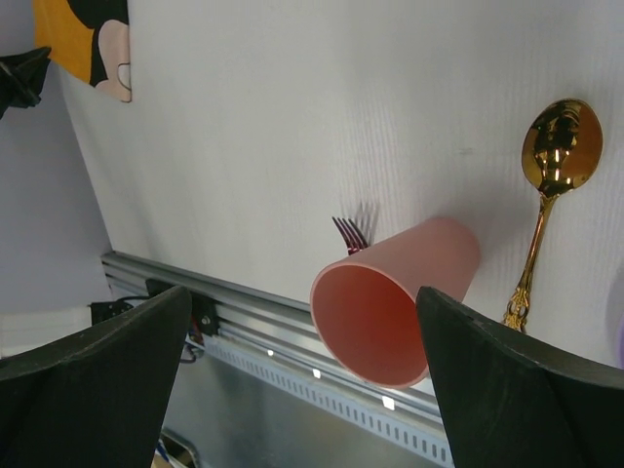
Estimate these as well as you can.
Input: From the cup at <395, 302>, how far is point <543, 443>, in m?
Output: 0.217 m
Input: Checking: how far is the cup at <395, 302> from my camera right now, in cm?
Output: 28.6 cm
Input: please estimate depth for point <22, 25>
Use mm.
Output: 691 mm
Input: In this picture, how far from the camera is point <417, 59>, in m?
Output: 0.281 m
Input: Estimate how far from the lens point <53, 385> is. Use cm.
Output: 6.8 cm
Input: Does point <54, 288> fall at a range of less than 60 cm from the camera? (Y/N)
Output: N
